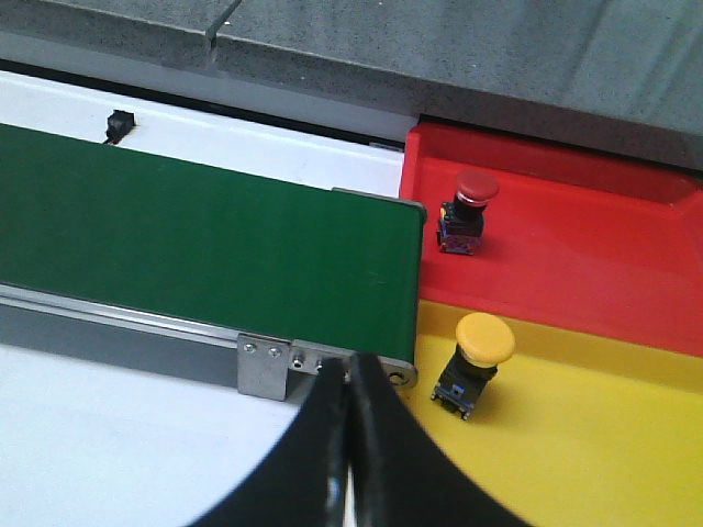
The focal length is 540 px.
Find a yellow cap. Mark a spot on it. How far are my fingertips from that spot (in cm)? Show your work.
Where the fingertips would meet: pixel (361, 399), depth ≈ 11.7 cm
Yellow cap: pixel (484, 337), depth ≈ 34.3 cm
Ahead = object depth - fingertip depth = 34.3 - 11.7 = 22.6 cm
Right of the fingertips ≈ 8.4 cm
Down from the fingertips ≈ 2.3 cm
Total distance = sqrt(ahead^2 + right^2 + down^2) = sqrt(22.6^2 + 8.4^2 + 2.3^2) = 24.2 cm
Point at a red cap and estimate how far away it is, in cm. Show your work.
Location: (477, 186)
Edge pixels: (457, 187), (499, 187)
Span in the image = 499 - 457 = 42 px
Actual span ≈ 3.5 cm
Depth = focal length * actual span / span in the image = 540 * 3.5 / 42 = 45.0 cm
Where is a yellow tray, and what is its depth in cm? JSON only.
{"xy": [582, 434], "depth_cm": 38.9}
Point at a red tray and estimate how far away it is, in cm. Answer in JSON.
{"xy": [591, 249], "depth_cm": 53.0}
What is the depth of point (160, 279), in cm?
35.1
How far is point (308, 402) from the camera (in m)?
0.092
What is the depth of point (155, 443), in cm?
34.7
